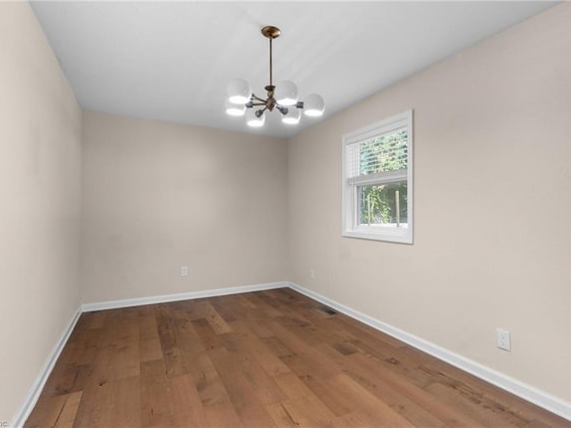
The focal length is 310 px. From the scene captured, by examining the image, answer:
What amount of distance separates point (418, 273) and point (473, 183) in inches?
35.2

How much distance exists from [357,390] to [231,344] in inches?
48.3

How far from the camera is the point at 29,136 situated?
190cm

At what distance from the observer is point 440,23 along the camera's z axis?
201 centimetres

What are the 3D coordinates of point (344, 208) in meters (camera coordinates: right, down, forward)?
(0.70, -0.07, 3.69)

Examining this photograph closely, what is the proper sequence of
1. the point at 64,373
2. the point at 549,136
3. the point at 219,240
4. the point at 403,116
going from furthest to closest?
the point at 219,240 → the point at 403,116 → the point at 64,373 → the point at 549,136

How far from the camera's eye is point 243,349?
8.89 ft

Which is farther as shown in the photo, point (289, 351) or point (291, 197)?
point (291, 197)

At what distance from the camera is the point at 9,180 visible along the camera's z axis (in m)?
1.60

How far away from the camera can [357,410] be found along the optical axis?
72.3 inches

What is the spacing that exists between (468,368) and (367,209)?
1.81m

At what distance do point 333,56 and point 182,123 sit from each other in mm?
2534

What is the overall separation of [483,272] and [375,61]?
5.99ft

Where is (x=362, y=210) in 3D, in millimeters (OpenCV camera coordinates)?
(906, -41, 3629)

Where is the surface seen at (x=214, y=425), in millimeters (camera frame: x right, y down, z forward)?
(-389, 1170, 1735)

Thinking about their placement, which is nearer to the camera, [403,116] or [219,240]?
[403,116]

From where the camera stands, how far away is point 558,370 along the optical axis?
1792mm

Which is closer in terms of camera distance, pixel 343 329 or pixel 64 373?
pixel 64 373

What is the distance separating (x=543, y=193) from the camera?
187 cm

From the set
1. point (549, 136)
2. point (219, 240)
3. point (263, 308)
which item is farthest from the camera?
point (219, 240)

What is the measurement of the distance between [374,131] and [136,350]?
3048 millimetres

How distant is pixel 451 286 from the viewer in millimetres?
2405

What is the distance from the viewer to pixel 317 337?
9.67 ft
